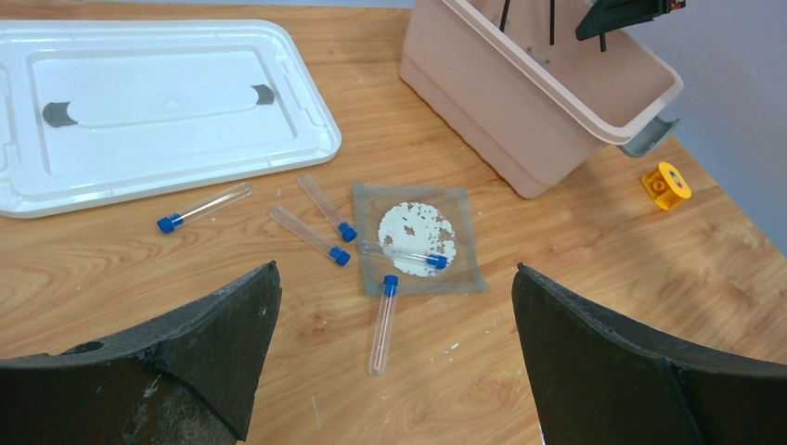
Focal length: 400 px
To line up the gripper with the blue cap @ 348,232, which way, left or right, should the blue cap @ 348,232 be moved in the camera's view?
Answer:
Right.
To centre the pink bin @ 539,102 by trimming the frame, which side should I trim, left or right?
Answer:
Left.
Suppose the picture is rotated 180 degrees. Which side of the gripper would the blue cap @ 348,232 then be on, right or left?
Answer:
Right.
